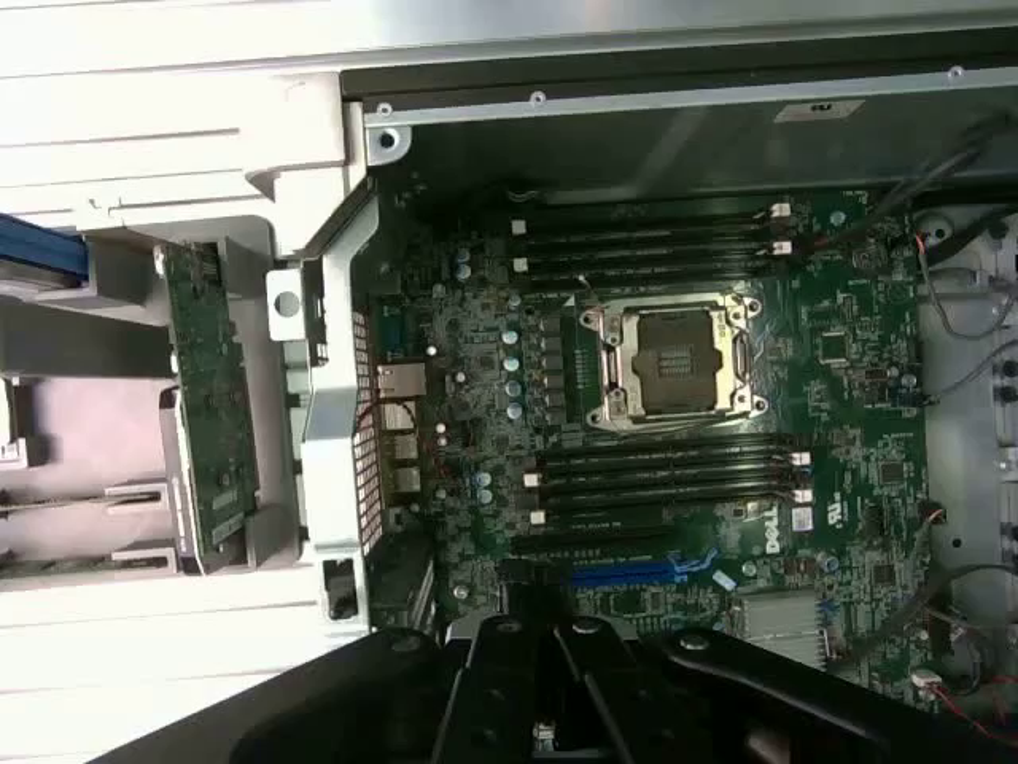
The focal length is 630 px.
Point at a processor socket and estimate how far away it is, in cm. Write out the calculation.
Location: (676, 357)
Opposite edges: (601, 367), (749, 357)
Size in pixels = √((749 − 601)² + (367 − 357)²) = 148 px
Physical size ≈ 8.4 cm
Distance = focal length × physical size ÷ size in pixels = 630 × 8.4 ÷ 148 = 35.8 cm
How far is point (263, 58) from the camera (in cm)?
36.6
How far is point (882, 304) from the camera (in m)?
0.356
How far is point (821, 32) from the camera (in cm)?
36.2
